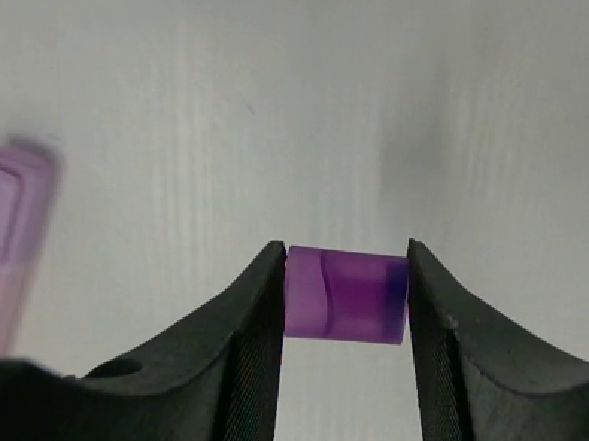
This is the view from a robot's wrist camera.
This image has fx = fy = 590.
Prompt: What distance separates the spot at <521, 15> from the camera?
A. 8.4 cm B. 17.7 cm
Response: B

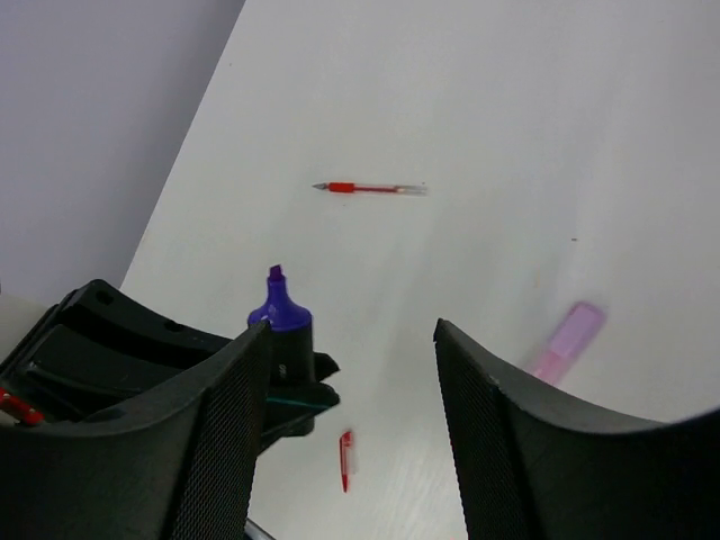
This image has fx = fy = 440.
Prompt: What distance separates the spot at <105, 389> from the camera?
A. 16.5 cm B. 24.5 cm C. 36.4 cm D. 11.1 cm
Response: A

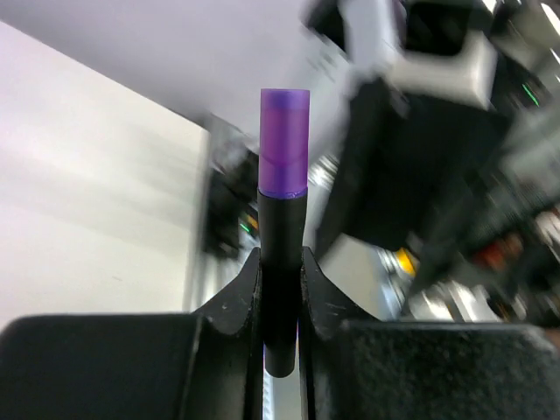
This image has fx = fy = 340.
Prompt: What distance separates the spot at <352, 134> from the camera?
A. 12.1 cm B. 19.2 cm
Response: B

